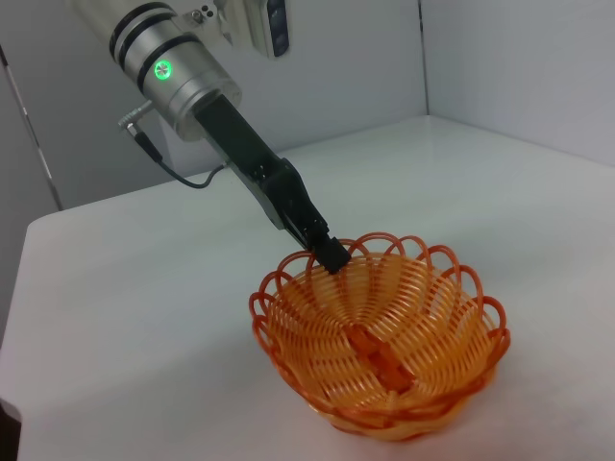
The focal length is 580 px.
Compare the surface at (373, 197) with the surface at (61, 163): which one is closer to the camera? Answer in a sentence. That would be the surface at (373, 197).
Compare the surface at (97, 132) with the surface at (356, 25): which one is closer to the camera? Answer in a sentence. That would be the surface at (356, 25).
Compare the surface at (544, 437) with the surface at (0, 113): which one is closer to the camera? Answer in a sentence. That would be the surface at (544, 437).
From this vantage point, how far off is the surface at (420, 225)? Tell me briefly. 54.0 centimetres, roughly.
